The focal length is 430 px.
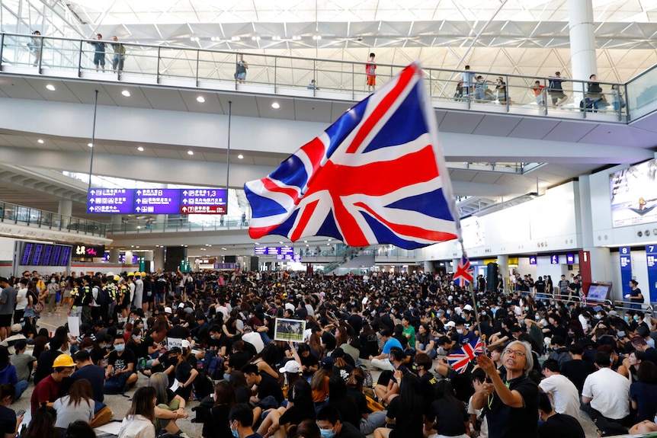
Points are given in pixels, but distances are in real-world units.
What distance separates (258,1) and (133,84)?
14580 millimetres

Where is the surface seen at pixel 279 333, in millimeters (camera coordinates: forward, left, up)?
(7137, 818, -1903)

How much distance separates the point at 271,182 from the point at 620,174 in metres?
17.3

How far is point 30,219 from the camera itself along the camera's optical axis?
26.1m

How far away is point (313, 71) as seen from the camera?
564 inches

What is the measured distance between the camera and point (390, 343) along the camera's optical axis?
8.69m

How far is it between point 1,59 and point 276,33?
51.8 feet

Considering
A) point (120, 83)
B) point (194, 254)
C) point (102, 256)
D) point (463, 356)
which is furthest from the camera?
point (194, 254)

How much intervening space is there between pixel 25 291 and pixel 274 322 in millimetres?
7279

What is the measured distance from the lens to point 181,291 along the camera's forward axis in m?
25.2

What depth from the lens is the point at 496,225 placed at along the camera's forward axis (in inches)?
1203

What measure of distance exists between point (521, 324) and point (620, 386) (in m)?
6.69

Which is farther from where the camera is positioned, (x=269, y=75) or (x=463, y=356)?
(x=269, y=75)

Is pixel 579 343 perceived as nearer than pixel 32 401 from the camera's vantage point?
No

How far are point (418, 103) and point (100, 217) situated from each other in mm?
47147

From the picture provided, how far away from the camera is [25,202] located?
39.9m

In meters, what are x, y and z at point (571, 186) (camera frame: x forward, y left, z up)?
(21.05, -11.92, 1.61)

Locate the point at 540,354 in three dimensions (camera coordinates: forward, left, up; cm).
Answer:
(1043, -516, -330)

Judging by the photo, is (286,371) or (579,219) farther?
(579,219)

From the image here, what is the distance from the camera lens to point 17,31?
73.4ft

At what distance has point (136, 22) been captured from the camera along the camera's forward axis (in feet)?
85.1

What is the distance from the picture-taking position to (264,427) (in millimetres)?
5070

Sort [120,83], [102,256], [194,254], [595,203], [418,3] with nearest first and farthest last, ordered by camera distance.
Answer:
[120,83]
[595,203]
[418,3]
[102,256]
[194,254]
